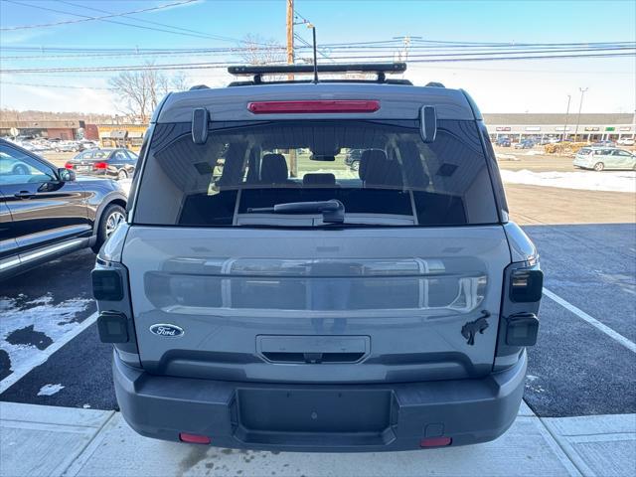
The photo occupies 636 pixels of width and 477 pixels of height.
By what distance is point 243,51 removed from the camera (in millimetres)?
25844

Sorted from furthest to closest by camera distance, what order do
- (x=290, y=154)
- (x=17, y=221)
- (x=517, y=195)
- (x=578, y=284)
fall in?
(x=517, y=195), (x=578, y=284), (x=17, y=221), (x=290, y=154)

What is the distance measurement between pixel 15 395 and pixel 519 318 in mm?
3374

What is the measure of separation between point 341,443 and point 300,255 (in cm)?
80

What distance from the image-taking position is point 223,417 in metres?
1.53

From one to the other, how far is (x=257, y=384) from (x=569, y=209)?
11733 mm

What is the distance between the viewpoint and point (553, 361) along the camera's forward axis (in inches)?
126

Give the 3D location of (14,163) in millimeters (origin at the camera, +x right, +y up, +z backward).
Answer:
(-3448, 852, -4320)

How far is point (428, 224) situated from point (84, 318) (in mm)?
3800

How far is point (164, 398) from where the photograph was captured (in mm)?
1563

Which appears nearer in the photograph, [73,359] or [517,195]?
[73,359]

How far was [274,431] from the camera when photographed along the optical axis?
1.59 meters

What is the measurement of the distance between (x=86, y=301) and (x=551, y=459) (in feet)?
15.0

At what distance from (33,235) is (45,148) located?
60261 millimetres

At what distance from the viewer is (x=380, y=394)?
1.55 meters

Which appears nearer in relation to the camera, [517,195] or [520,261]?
[520,261]

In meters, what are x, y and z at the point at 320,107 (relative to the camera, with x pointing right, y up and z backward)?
(0.01, 0.55, -1.60)

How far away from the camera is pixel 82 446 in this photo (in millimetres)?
2287

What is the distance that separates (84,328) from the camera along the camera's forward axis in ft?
12.2

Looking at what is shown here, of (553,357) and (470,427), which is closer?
(470,427)

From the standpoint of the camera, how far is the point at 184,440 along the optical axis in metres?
1.65

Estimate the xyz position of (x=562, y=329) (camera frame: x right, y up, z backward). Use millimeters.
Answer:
(2411, -895, -3744)

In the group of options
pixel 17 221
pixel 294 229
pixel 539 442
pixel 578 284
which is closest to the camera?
pixel 294 229
